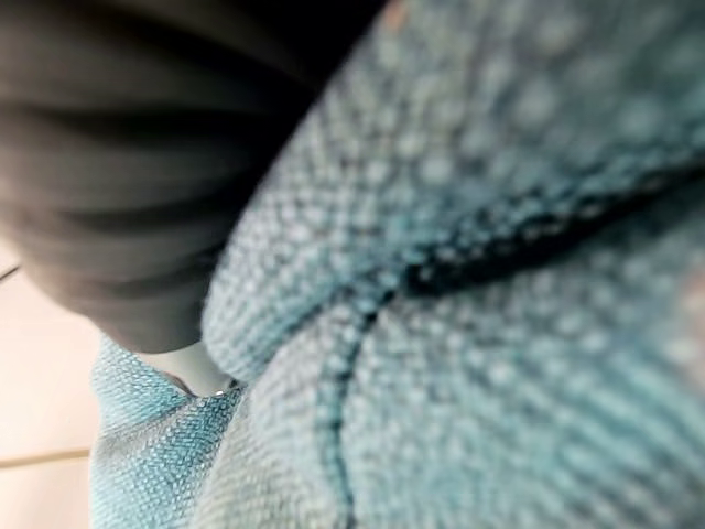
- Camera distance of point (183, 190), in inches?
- 2.5 inches or so.
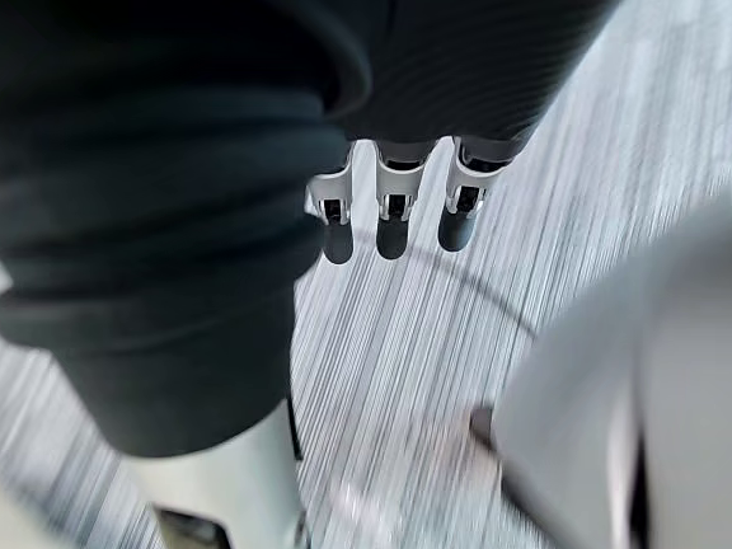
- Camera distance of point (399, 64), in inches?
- 2.6 inches or so.
